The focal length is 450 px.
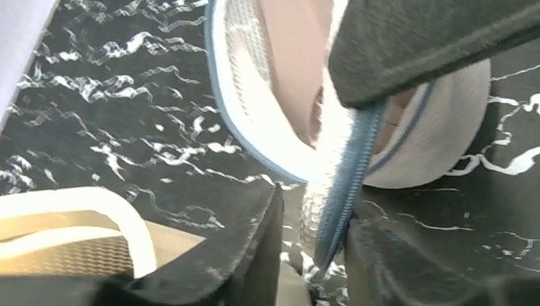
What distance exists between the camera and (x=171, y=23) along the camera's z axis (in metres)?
0.511

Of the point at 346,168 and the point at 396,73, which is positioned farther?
the point at 346,168

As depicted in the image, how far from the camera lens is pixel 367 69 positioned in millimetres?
86

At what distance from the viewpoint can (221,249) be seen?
9.6 centimetres

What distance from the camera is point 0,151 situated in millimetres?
583

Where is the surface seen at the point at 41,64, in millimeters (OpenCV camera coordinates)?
(-289, -114, 601)

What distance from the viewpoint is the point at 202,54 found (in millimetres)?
475

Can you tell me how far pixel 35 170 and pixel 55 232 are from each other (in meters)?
0.281

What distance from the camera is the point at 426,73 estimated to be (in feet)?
0.262

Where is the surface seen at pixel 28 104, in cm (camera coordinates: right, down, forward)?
(-29.6, -6.0, 58.7)

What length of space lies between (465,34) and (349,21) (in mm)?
23

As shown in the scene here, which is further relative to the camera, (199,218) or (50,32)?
(50,32)

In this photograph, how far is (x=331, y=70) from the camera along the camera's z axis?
0.093 m

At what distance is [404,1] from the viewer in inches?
3.16

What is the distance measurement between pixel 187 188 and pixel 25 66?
1.099 ft

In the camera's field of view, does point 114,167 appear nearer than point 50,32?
Yes

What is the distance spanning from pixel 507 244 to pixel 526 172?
0.172ft

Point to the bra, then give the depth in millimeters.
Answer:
(292, 23), 286 millimeters
